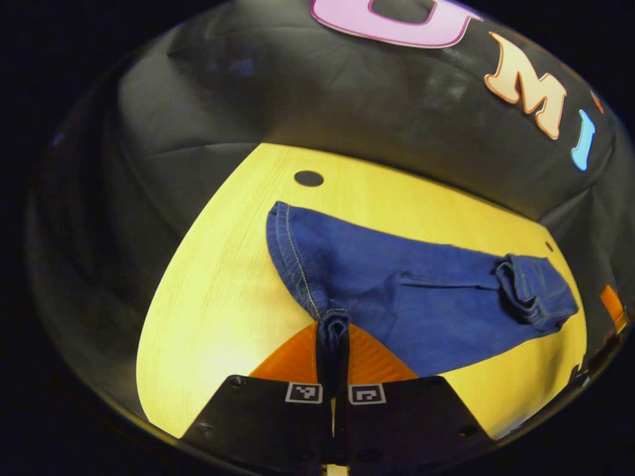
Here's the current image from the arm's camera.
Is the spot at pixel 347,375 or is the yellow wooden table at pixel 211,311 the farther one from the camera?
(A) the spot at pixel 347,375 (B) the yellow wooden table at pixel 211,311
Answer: B
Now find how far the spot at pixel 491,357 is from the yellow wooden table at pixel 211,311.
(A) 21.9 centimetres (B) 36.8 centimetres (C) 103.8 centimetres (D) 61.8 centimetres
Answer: B
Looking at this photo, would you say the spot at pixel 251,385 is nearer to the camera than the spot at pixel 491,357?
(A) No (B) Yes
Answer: B
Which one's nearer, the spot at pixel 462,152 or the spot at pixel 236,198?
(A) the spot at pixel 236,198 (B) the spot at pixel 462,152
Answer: A
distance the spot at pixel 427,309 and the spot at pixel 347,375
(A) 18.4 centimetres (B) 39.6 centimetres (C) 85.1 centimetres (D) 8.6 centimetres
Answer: A
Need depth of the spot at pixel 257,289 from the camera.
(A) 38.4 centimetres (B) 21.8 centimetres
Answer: B
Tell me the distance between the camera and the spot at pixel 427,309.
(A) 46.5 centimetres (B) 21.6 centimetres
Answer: B
